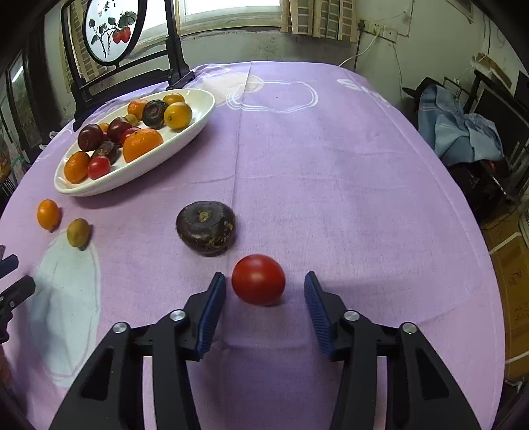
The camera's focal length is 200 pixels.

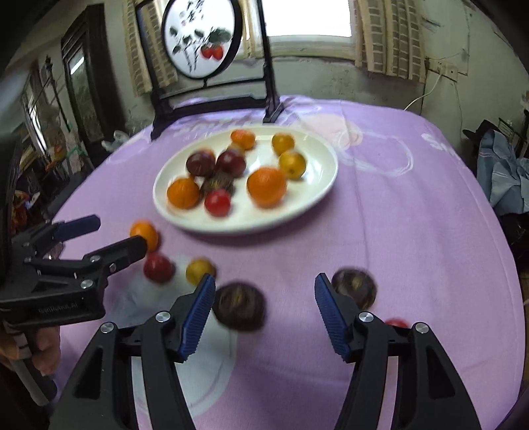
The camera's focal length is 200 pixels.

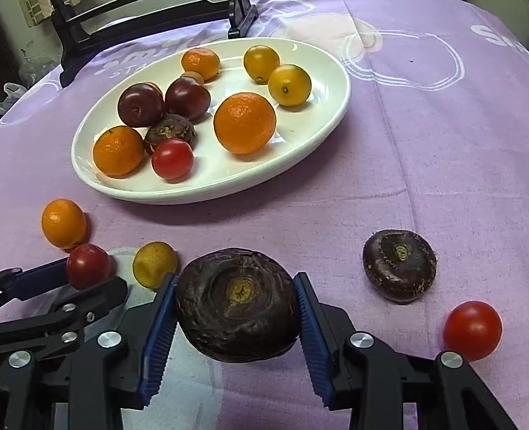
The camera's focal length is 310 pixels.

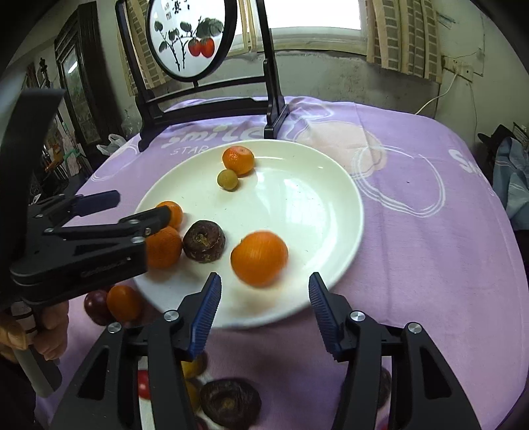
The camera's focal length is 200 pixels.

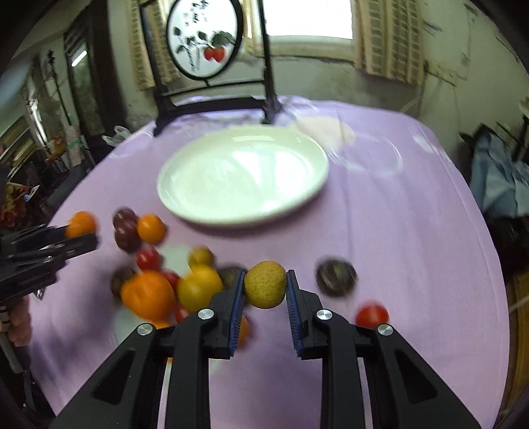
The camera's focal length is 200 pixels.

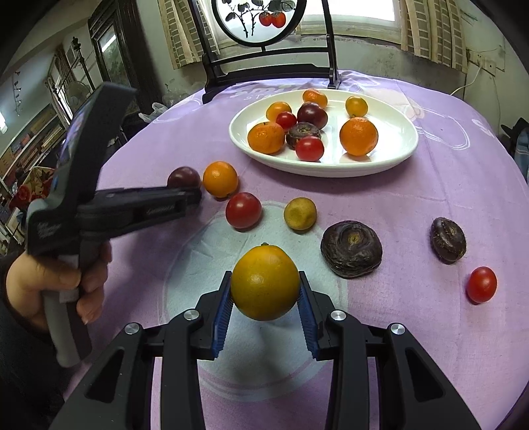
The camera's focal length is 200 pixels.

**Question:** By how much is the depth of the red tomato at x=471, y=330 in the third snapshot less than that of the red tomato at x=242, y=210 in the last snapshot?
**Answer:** 55 millimetres.

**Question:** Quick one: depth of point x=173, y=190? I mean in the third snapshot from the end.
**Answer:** 258 millimetres.

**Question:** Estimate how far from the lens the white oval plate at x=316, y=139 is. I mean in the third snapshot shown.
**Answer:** 187 millimetres.

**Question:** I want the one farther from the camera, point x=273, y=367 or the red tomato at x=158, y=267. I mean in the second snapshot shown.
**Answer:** The red tomato at x=158, y=267.

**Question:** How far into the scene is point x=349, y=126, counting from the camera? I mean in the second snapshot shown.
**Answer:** 352 millimetres.

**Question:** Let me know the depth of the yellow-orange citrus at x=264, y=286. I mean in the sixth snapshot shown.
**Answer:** 94 millimetres.

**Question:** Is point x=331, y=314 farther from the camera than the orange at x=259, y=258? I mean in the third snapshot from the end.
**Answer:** No.

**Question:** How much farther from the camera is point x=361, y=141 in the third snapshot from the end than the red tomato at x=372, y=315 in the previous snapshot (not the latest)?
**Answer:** 140 millimetres.

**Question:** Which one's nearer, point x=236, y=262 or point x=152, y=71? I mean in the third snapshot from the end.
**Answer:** Point x=236, y=262.

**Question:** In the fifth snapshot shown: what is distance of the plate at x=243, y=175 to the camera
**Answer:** 308 millimetres.

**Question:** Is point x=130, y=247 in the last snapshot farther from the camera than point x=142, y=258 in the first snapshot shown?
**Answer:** Yes.

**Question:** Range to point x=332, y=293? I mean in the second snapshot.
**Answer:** 94 millimetres.

